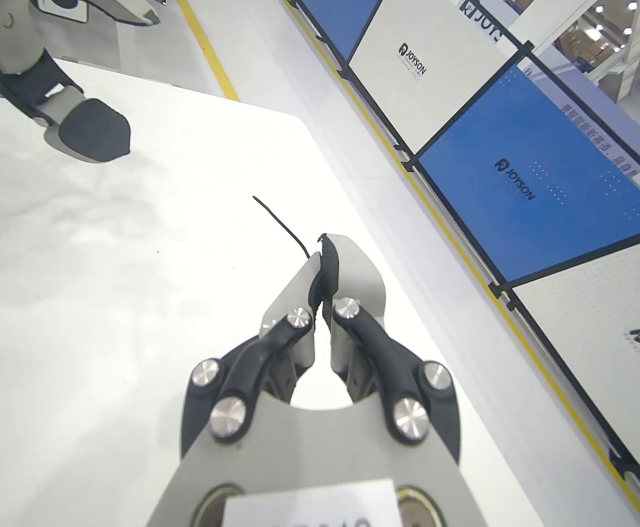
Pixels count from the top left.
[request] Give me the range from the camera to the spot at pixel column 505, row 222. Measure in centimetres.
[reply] 185.2
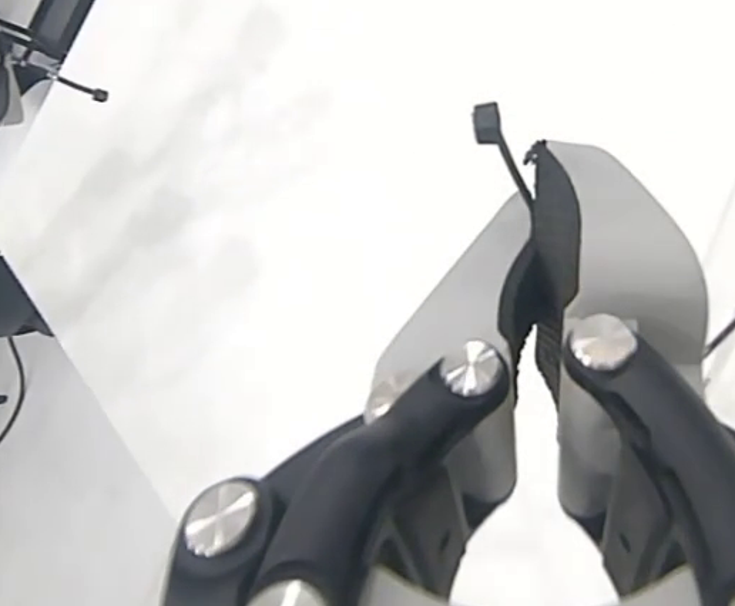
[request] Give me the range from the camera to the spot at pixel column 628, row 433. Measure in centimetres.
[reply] 6.9
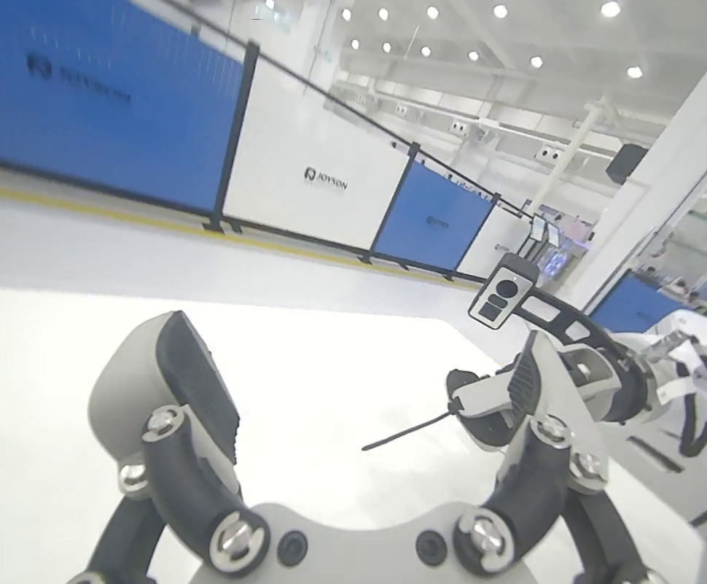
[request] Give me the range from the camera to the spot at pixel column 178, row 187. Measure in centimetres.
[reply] 213.3
